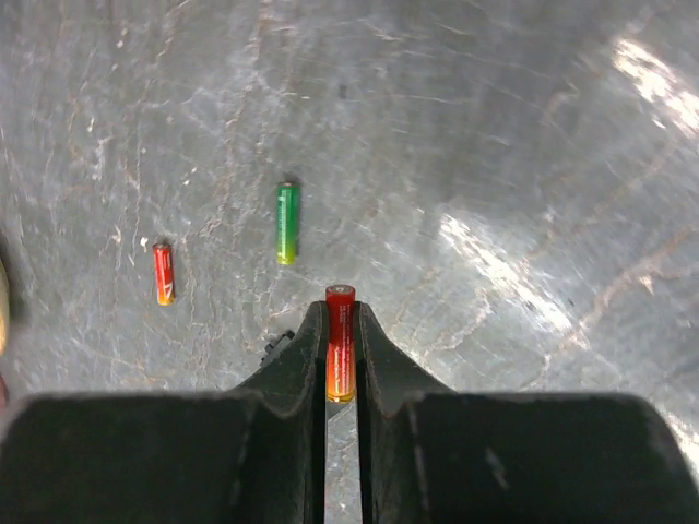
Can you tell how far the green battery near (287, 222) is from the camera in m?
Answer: 0.216
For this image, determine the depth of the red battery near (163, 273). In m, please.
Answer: 0.272
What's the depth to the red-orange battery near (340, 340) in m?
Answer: 0.142
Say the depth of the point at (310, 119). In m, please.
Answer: 0.197
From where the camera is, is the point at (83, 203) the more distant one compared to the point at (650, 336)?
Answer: yes
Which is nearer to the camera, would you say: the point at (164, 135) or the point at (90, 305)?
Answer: point at (164, 135)
